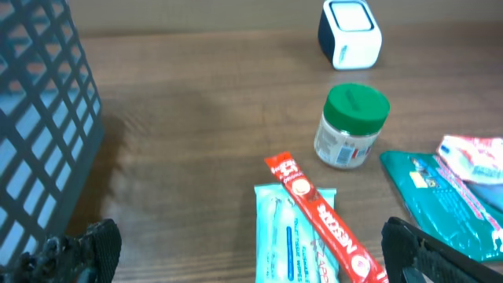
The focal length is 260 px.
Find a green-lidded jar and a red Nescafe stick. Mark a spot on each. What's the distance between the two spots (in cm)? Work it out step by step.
Green-lidded jar: pixel (357, 104), depth ≈ 26.9 cm
Red Nescafe stick: pixel (364, 270), depth ≈ 20.1 cm
Difference across the image ≈ 14.3 cm
Depth difference = 26.9 - 20.1 = 6.8 cm
Straight-line distance = sqrt(difference across the image^2 + depth difference^2) = sqrt(14.3^2 + 6.8^2) = 15.8 cm
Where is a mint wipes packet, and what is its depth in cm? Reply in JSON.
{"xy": [295, 259], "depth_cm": 20.7}
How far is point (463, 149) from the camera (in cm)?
28.5
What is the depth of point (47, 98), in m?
0.211
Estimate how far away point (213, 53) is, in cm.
51.3
